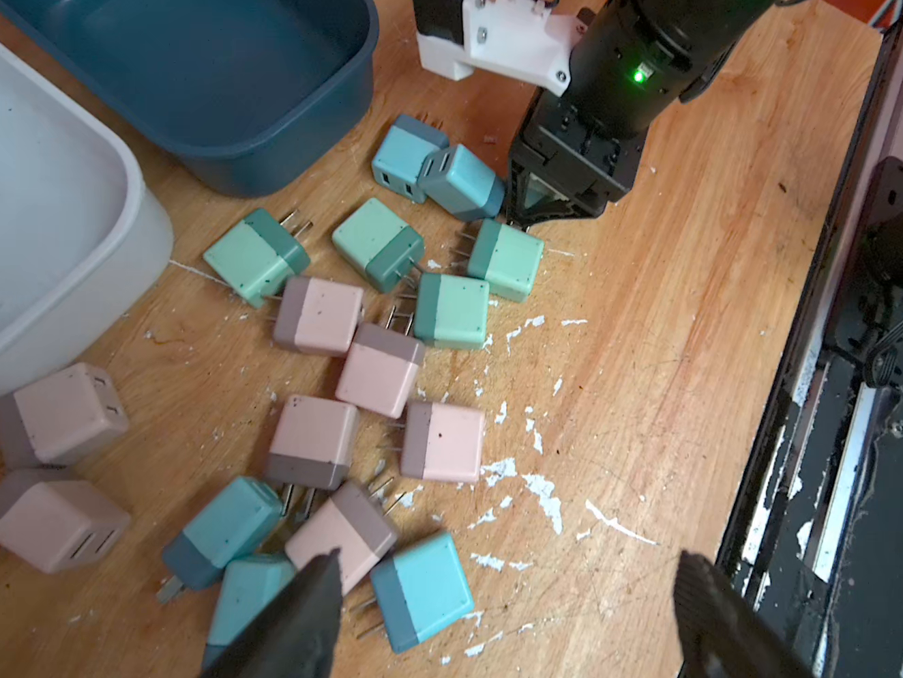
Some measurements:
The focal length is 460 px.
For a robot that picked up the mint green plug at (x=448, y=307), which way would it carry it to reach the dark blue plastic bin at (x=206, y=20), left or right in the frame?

Left

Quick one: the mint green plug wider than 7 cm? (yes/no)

No

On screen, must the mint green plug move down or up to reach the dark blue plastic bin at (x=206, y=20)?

Up

